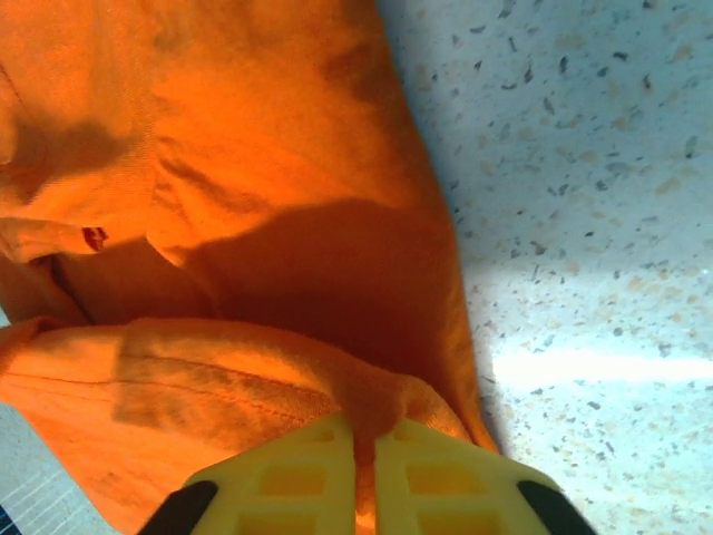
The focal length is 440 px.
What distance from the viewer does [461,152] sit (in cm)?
10.0

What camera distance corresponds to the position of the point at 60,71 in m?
0.141

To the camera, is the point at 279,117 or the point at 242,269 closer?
the point at 279,117

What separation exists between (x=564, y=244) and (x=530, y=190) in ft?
0.048

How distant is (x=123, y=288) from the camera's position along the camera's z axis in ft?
0.575

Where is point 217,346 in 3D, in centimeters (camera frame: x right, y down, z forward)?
(-3.9, 2.1, 12.1)

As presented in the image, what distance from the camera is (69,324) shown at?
0.637 ft

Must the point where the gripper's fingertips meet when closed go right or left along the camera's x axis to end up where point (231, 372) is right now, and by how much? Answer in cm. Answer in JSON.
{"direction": "left", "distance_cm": 3.6}

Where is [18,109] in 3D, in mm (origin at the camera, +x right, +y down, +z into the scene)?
(-124, -59, 157)

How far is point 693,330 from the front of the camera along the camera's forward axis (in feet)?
0.304

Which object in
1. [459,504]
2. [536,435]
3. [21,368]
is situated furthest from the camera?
[21,368]

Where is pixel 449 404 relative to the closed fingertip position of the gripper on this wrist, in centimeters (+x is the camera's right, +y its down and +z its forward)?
(2.4, 0.2, 2.7)

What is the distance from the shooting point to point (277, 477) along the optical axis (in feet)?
0.232

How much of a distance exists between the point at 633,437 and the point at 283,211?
4.30 inches

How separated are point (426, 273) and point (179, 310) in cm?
9.9

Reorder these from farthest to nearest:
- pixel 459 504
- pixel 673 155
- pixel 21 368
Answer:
1. pixel 21 368
2. pixel 673 155
3. pixel 459 504

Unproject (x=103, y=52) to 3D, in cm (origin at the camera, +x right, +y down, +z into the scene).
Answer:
(-7.6, -6.5, 12.9)

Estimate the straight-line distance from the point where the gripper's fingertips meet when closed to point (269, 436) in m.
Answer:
0.035

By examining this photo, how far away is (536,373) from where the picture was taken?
11.5cm

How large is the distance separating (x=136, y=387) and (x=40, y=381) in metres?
0.060

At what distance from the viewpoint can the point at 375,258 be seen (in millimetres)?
115

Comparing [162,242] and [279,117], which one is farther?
[162,242]

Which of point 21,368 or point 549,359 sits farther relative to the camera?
point 21,368

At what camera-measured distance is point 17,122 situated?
6.29 inches

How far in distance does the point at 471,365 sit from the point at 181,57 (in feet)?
0.369

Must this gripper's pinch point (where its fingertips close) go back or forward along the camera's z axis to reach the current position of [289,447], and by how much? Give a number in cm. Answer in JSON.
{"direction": "back", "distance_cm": 2.0}

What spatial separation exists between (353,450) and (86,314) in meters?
0.180
